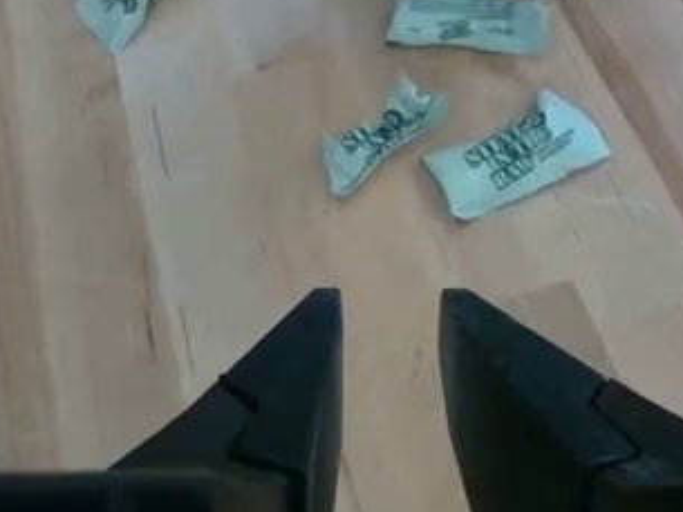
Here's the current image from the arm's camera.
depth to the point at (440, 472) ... 0.225 metres
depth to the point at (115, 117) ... 0.291 metres
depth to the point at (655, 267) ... 0.239 metres
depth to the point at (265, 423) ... 0.067 metres
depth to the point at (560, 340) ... 0.235 metres
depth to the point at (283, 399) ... 0.072 metres
